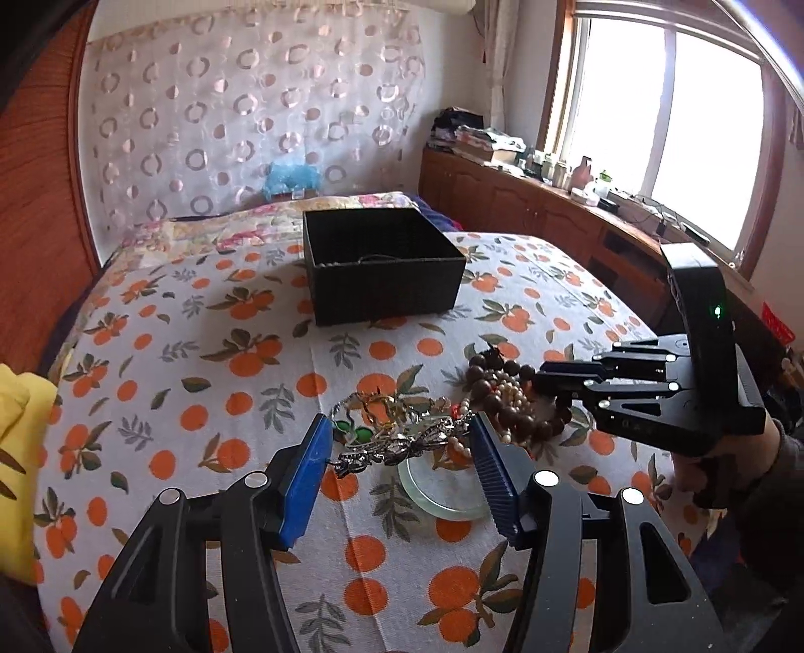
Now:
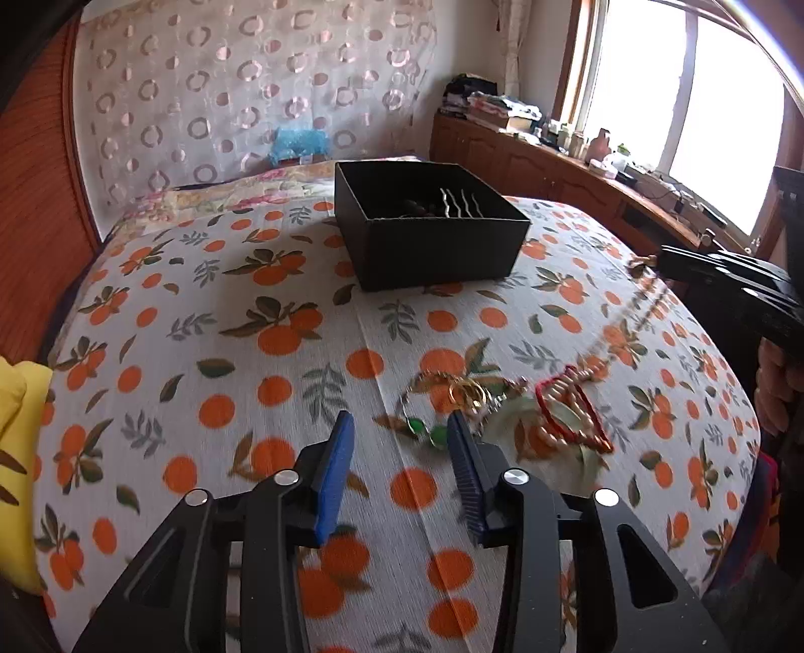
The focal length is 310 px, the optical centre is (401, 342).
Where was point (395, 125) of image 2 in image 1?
[384, 160]
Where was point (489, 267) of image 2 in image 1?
[432, 303]
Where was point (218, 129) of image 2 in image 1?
[214, 161]
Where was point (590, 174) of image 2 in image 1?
[571, 203]
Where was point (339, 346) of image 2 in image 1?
[292, 371]
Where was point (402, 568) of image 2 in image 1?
[323, 547]
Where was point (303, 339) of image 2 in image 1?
[265, 364]
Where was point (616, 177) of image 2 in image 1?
[598, 204]
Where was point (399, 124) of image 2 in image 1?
[389, 159]
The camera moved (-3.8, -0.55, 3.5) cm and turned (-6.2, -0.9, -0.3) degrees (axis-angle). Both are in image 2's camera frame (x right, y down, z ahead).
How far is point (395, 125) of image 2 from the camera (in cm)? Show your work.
Match in image 1: (384, 160)
Lens distortion: too large to triangulate
Estimated depth ≈ 172.3 cm
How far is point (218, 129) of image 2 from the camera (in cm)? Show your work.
Match in image 1: (214, 161)
Lens distortion: too large to triangulate
Estimated depth ≈ 126.8 cm
